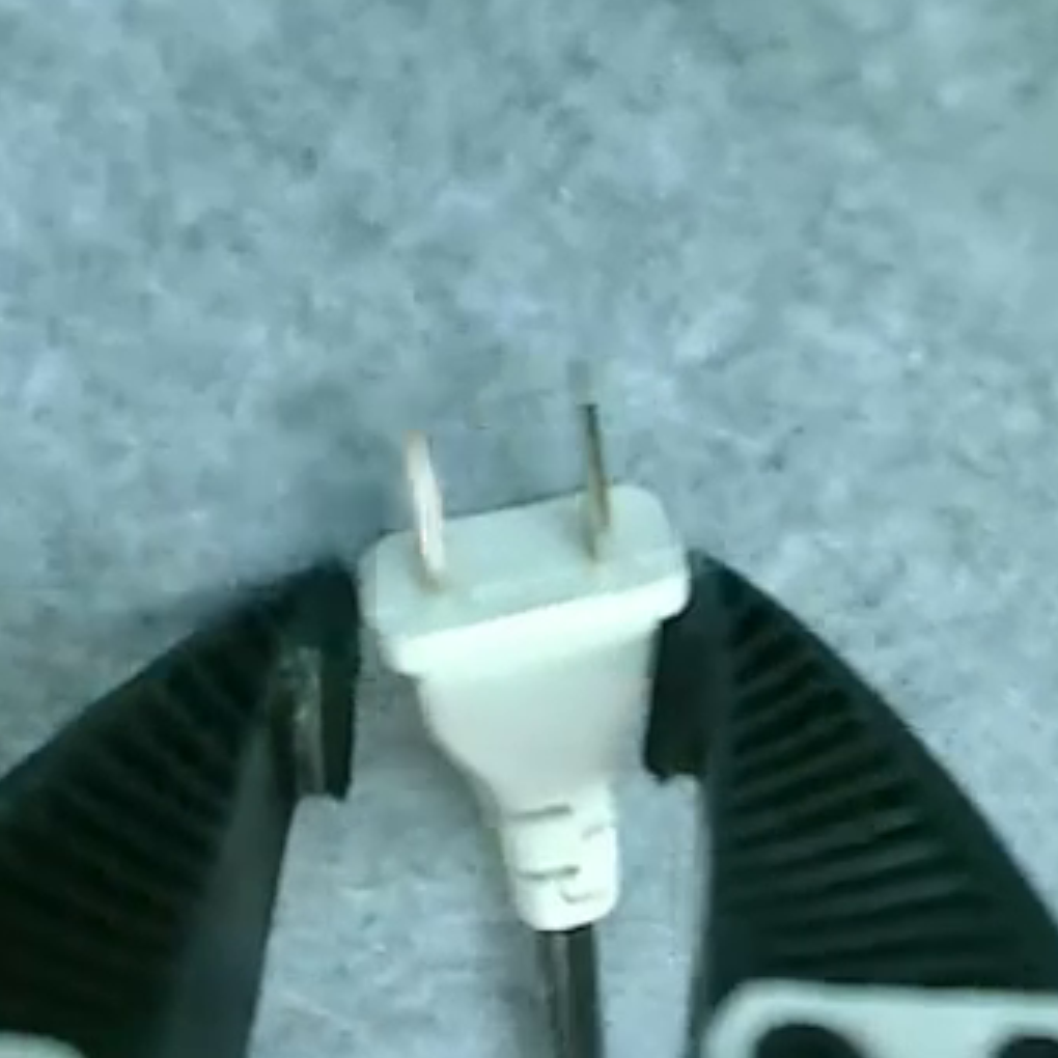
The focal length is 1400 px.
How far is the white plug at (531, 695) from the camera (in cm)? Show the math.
Actual size ~ 2.3 cm
Edge pixels: (380, 659), (647, 723)
Size in pixels = sqrt((647 - 380)**2 + (723 - 659)**2) = 275 px
Depth = focal length * actual size / size in pixels = 1400 * 2.3 / 275 = 11.7 cm
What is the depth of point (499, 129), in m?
0.107
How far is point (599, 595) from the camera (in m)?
0.108
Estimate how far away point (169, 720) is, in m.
0.100
